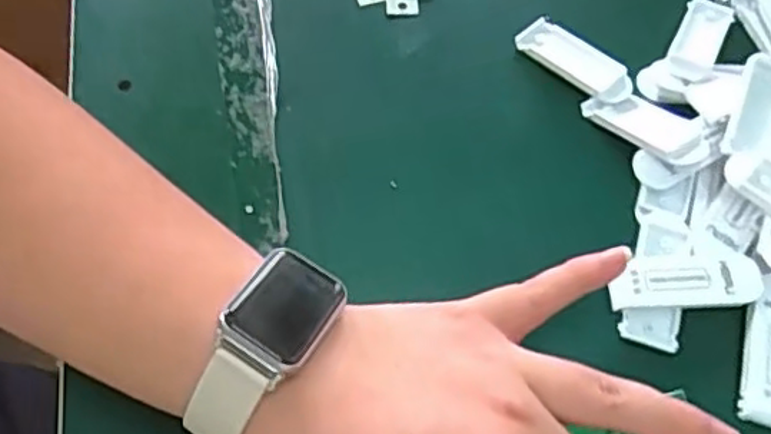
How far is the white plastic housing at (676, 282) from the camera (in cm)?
32.4
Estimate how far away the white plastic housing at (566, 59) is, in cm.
38.8
